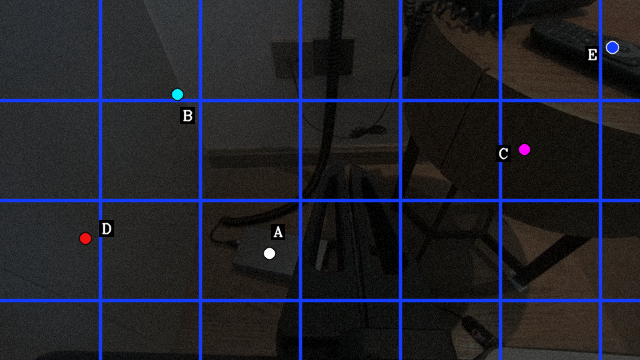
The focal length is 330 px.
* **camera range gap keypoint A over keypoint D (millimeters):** 335
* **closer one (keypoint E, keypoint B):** keypoint E
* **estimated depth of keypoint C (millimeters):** 323
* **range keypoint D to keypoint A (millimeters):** 407
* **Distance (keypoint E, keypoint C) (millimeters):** 117
